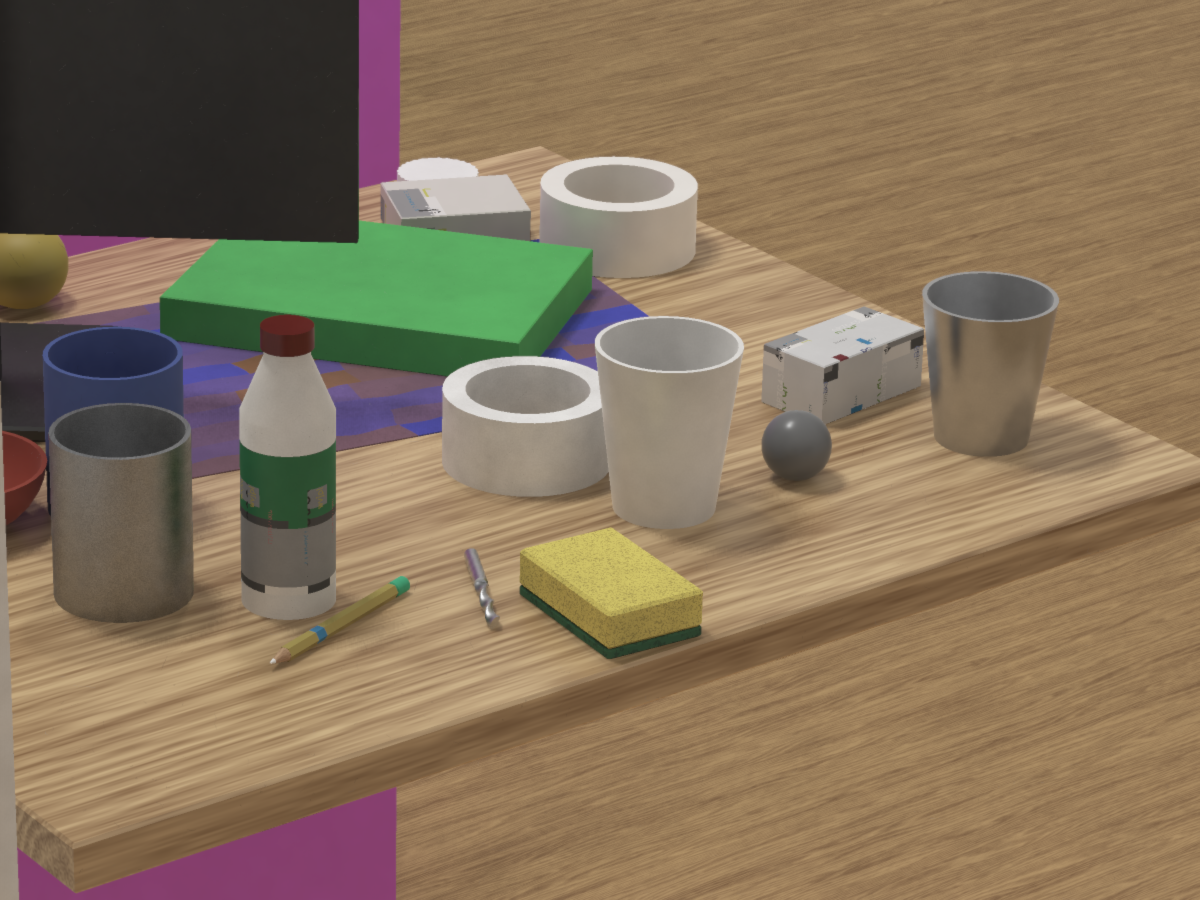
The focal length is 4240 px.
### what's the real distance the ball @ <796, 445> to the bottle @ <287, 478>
Around 0.35 metres

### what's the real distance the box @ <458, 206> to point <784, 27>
Around 2.98 metres

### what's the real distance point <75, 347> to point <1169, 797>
Around 1.61 metres

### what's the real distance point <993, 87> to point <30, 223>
Around 3.15 metres

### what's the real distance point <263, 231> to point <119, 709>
Around 0.44 metres

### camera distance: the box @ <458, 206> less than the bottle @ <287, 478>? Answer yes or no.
No

